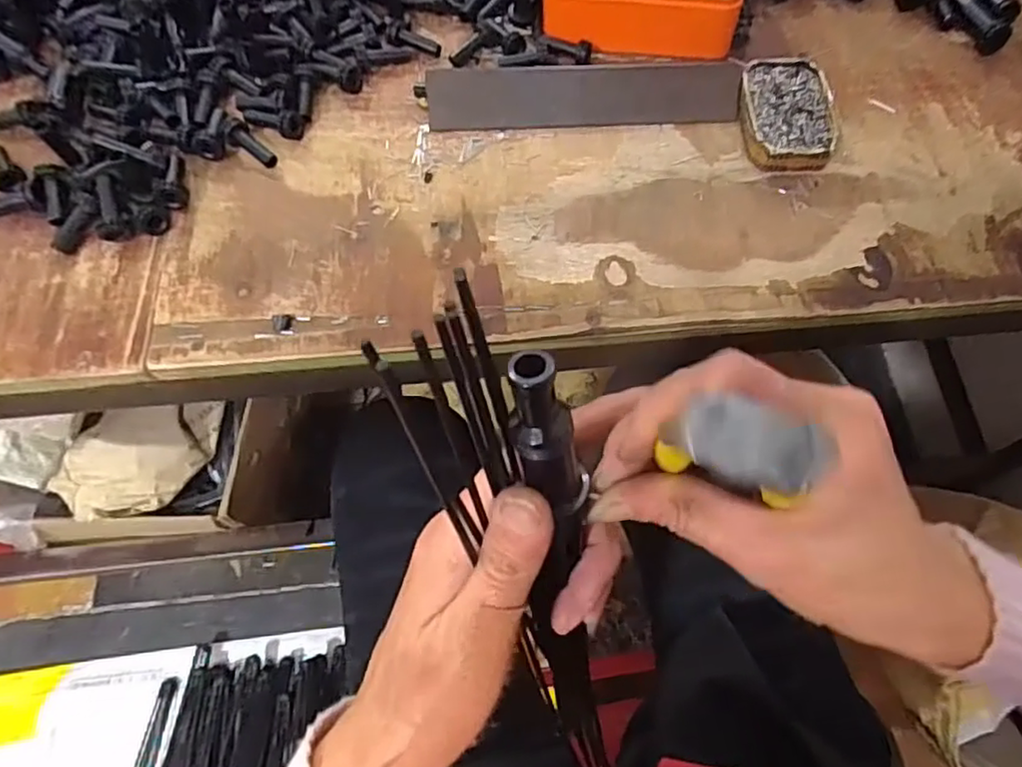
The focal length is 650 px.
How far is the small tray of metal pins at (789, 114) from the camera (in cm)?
46.0
